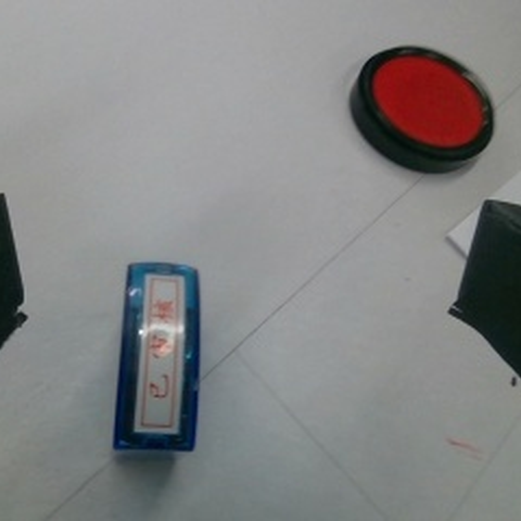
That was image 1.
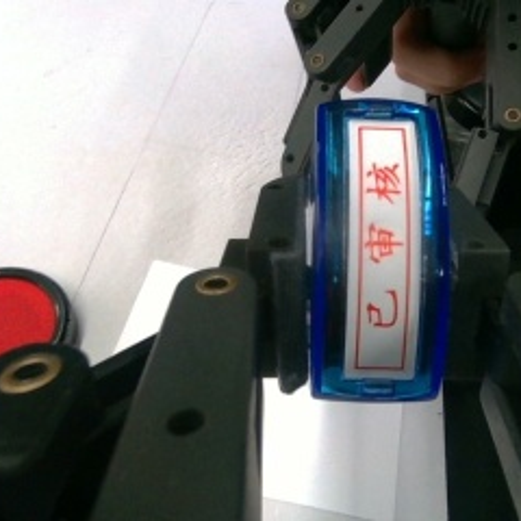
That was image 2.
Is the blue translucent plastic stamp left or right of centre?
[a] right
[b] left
[a]
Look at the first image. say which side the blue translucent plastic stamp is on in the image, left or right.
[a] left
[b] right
[a]
